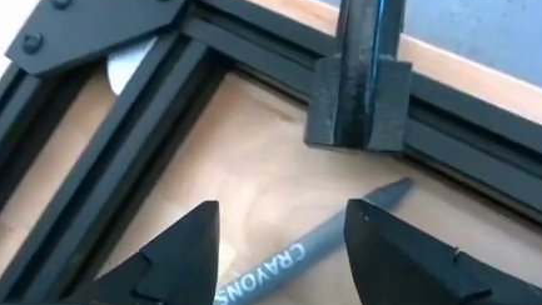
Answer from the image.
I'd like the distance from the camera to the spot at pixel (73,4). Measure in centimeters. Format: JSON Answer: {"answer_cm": 14.7}
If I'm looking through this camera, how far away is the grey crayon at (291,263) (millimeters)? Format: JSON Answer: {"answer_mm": 126}
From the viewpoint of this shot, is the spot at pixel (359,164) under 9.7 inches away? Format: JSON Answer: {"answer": true}
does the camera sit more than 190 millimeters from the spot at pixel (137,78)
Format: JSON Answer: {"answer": false}
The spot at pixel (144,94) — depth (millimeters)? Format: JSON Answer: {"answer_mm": 134}
